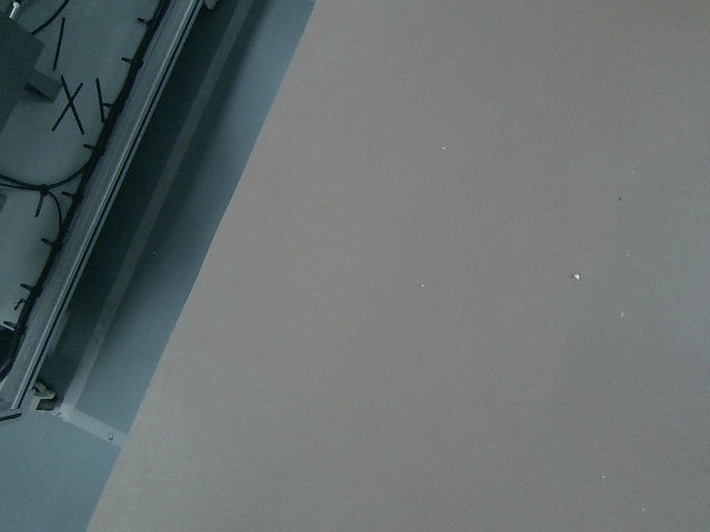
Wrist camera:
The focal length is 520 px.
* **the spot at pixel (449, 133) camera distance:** 14.3in
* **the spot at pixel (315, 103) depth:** 14.8in
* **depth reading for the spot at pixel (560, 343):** 13.4in
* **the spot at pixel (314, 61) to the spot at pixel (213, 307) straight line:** 7.6in
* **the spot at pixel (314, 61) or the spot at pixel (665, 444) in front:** the spot at pixel (665, 444)
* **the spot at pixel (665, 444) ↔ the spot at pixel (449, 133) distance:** 9.7in
